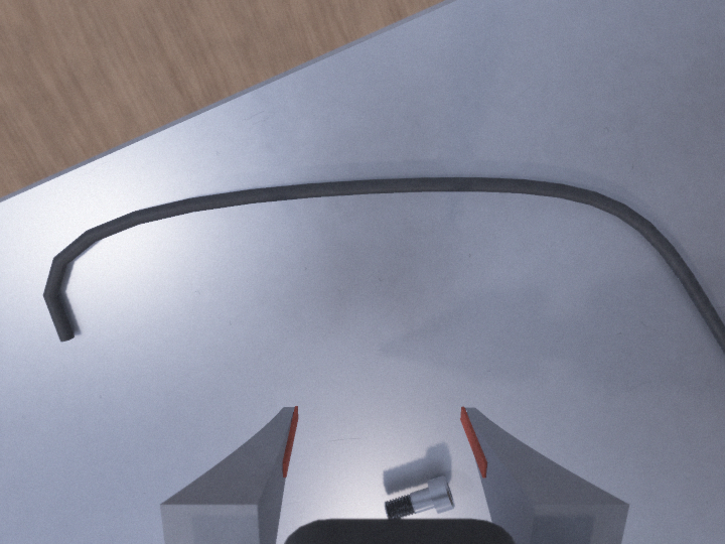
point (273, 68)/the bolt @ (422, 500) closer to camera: the bolt @ (422, 500)
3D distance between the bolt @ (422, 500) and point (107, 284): 18 centimetres
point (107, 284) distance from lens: 20 centimetres
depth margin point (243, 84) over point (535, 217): 78 centimetres
